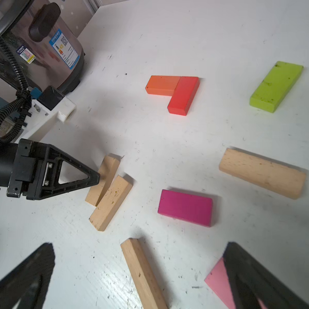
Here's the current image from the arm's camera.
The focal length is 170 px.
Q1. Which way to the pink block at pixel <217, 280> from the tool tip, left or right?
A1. Right for the pink block at pixel <217, 280>.

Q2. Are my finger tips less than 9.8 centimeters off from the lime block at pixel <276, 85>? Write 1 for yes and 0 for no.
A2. 0

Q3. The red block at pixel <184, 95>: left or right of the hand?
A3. Looks like right.

